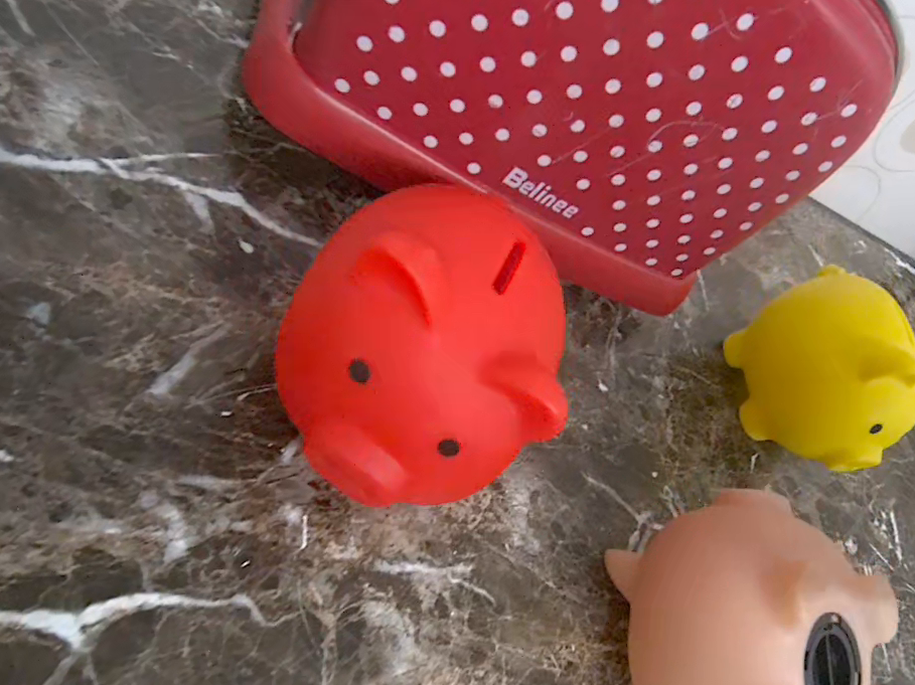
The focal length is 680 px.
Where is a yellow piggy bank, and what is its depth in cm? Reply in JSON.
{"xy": [842, 378], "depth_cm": 40.4}
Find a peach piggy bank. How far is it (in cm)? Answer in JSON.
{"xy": [761, 622], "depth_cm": 27.3}
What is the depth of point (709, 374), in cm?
46.2
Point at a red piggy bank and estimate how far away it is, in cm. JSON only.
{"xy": [419, 345], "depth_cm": 21.1}
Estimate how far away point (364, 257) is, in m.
0.213
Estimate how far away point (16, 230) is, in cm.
24.5
